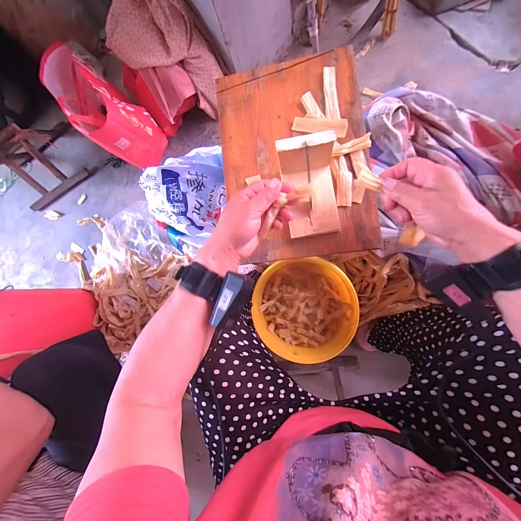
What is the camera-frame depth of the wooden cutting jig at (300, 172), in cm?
31.9
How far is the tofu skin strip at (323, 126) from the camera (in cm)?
36.2
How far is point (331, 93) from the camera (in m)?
0.36
